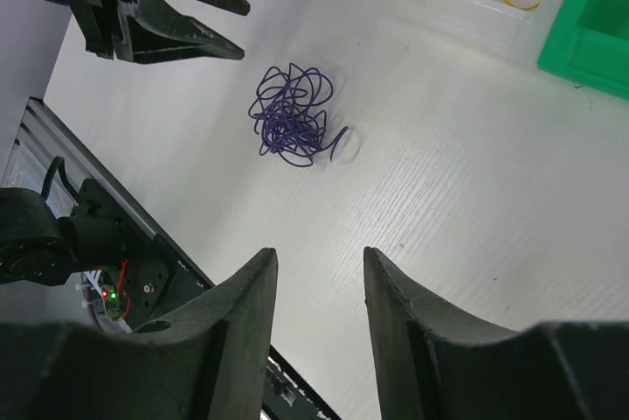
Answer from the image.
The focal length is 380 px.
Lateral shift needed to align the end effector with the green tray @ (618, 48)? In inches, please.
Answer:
Right: 6.1 inches.
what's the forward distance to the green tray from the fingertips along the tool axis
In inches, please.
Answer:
4.2 inches.
